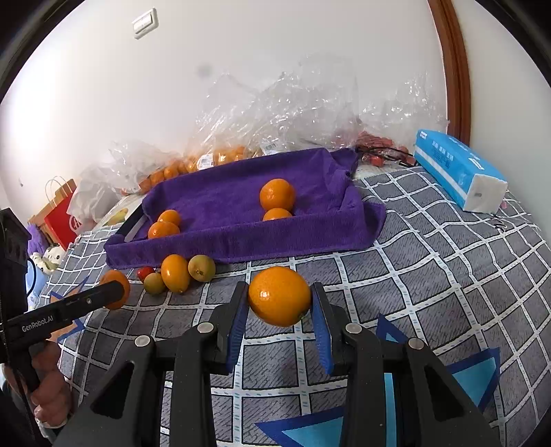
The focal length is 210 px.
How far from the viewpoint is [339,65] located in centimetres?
23.3

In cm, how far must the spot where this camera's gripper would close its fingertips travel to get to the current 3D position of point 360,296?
6.6

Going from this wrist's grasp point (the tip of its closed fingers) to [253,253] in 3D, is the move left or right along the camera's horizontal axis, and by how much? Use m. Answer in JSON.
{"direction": "left", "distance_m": 0.026}

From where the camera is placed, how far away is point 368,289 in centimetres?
15.3

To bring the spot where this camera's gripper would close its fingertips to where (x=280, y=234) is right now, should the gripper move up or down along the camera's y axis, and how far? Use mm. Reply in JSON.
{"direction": "up", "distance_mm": 37}

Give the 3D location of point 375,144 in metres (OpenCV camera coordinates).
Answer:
(0.179, -0.167, 0.343)

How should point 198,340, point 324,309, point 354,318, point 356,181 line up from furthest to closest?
point 356,181
point 354,318
point 324,309
point 198,340

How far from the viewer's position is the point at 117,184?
37.5 cm

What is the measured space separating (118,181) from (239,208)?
1.094ft

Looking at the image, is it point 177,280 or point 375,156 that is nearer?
point 177,280

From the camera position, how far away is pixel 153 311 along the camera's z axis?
0.562 ft

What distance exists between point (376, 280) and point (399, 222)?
7.3 centimetres

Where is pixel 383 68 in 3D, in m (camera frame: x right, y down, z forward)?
(0.248, -0.394, 0.343)

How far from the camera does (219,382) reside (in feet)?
0.364

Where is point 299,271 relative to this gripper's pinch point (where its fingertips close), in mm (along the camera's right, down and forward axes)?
(16, -4, 54)

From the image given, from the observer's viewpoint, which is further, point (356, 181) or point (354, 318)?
point (356, 181)

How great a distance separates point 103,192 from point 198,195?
457 millimetres

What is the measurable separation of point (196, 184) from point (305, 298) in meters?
0.340

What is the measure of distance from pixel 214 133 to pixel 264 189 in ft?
0.969

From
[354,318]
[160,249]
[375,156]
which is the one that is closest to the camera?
[354,318]

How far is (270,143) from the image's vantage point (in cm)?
37.2

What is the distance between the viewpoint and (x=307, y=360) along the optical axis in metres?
0.119

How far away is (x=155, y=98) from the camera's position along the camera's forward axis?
42.7 cm

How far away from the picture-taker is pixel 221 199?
0.319 meters

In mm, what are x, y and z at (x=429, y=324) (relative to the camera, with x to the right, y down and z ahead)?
(107, 64, 112)

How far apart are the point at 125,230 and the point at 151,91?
437 mm

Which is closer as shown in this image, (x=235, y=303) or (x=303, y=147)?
(x=235, y=303)
